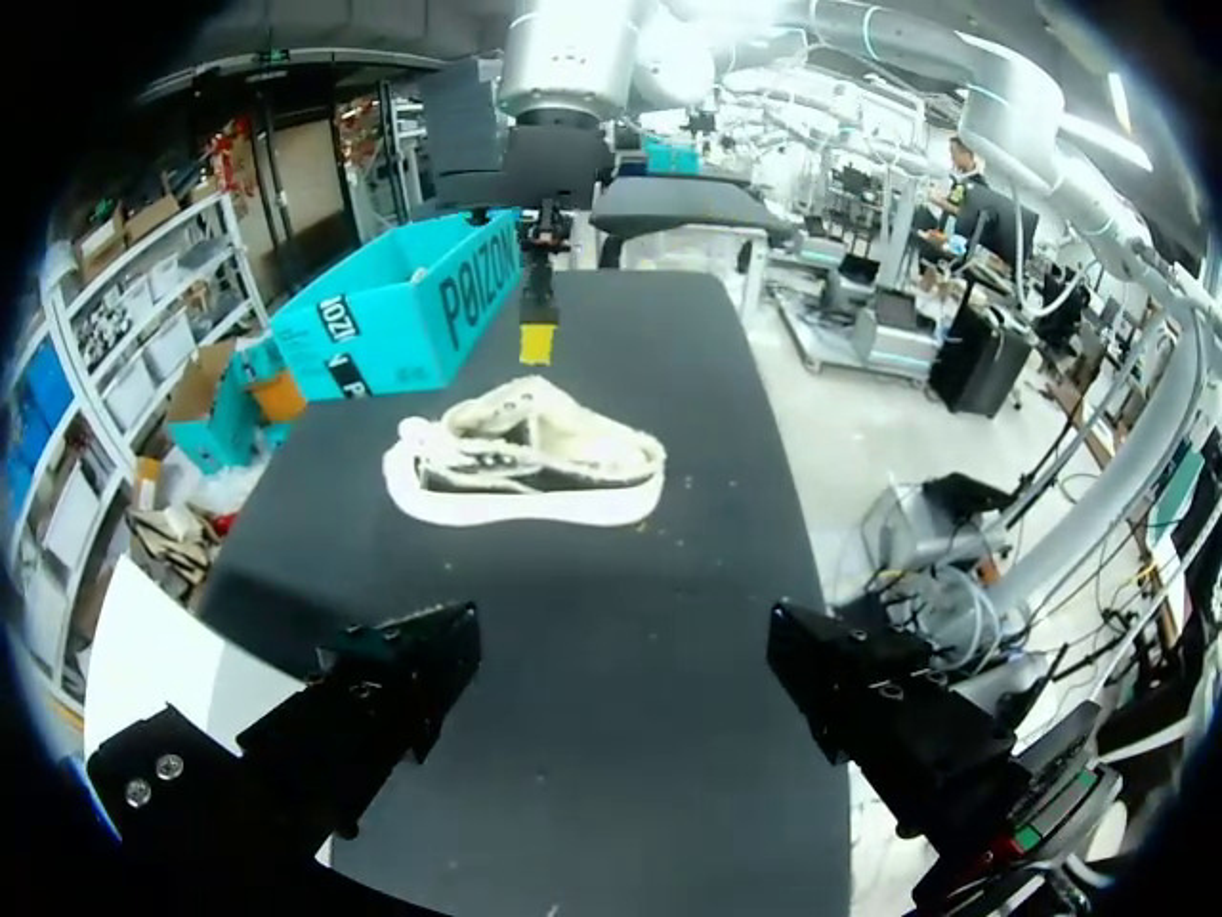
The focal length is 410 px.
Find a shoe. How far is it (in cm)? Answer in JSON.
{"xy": [520, 449], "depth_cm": 29.4}
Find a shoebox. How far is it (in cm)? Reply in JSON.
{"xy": [392, 319], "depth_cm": 40.3}
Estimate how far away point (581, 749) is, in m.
0.226
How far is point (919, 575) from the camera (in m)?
0.775
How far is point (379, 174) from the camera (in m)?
2.484
